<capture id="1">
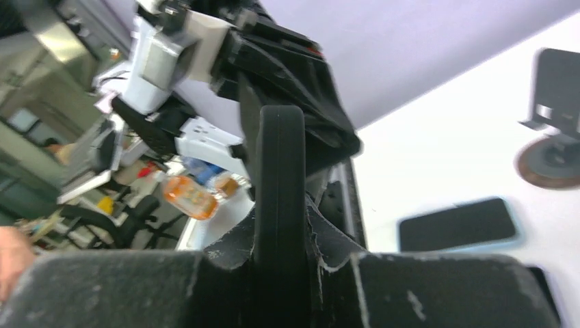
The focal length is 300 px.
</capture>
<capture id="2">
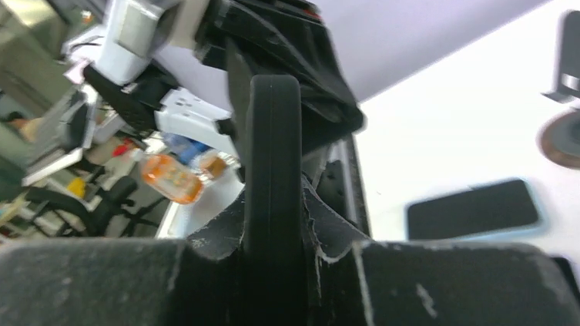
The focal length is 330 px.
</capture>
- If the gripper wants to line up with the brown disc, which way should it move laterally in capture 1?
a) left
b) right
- b
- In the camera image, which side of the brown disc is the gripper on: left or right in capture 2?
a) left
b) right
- a
